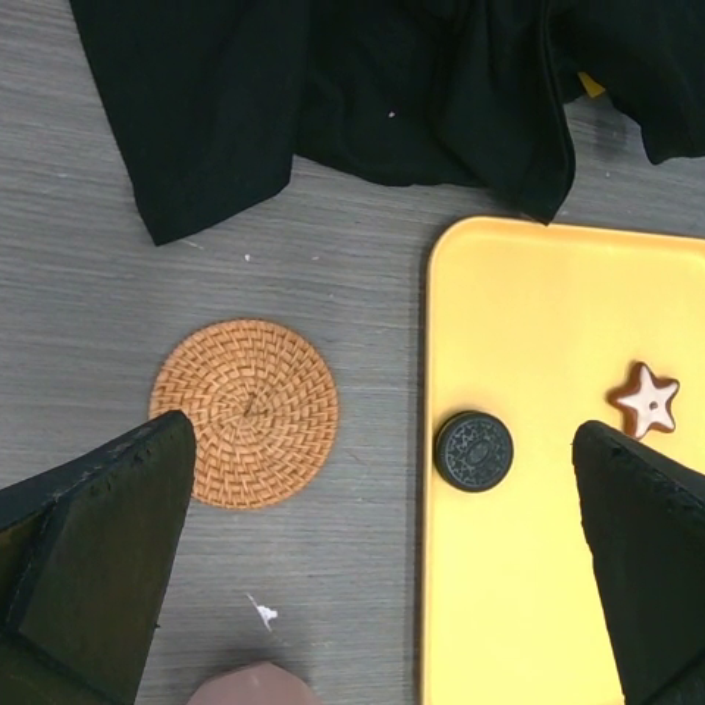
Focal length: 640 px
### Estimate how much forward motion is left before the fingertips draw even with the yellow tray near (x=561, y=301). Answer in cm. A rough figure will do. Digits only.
19

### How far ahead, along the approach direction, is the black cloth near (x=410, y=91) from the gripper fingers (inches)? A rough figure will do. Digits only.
10

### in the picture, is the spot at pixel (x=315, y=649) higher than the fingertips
no

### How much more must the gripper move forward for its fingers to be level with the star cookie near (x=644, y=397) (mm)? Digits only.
149

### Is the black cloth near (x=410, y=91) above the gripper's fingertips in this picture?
yes

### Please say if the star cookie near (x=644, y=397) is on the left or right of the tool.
right

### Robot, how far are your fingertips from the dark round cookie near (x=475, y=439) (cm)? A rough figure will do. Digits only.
21

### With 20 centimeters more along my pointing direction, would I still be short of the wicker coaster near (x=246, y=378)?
no

